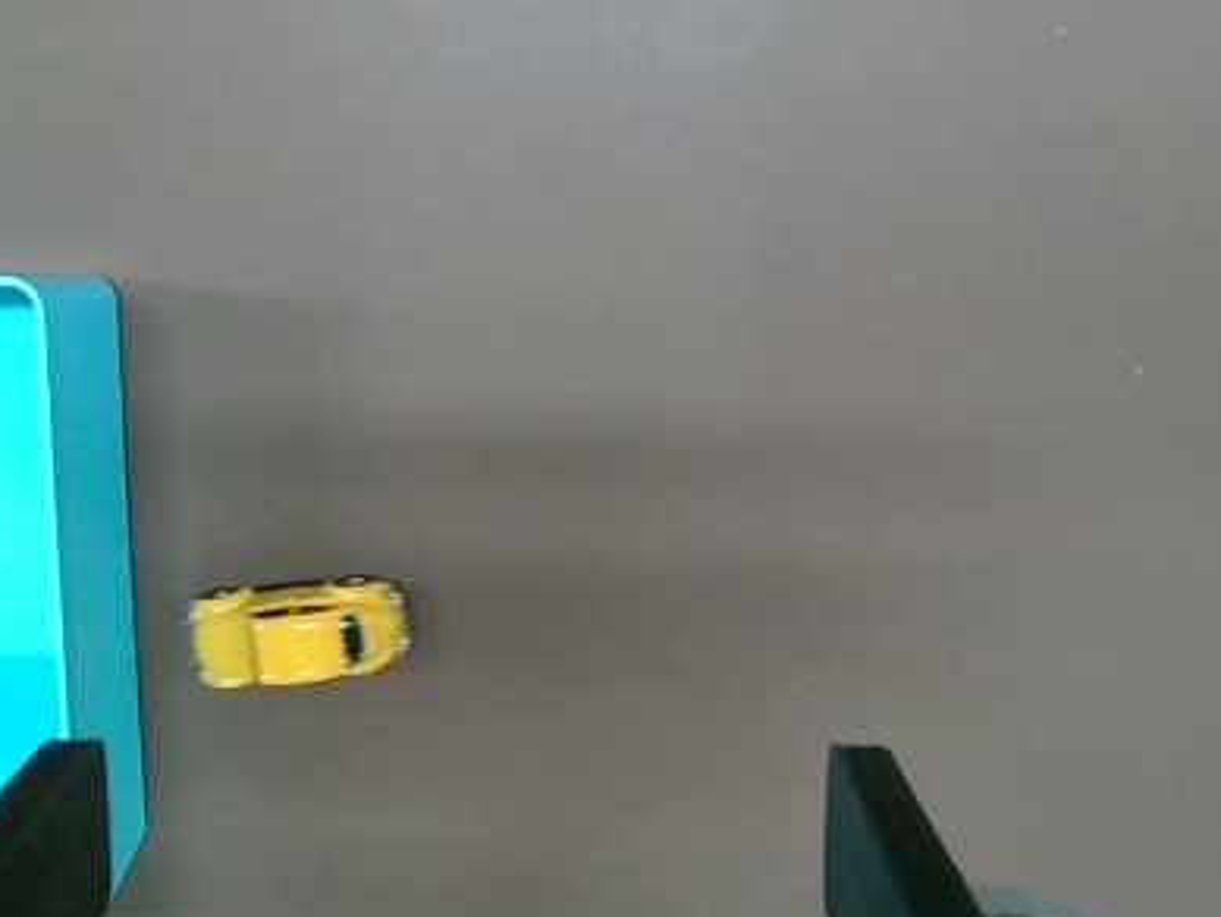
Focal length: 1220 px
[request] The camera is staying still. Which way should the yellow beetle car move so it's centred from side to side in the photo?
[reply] right
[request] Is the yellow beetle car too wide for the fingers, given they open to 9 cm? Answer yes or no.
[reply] no
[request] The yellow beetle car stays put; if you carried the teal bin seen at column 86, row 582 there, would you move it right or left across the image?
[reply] right
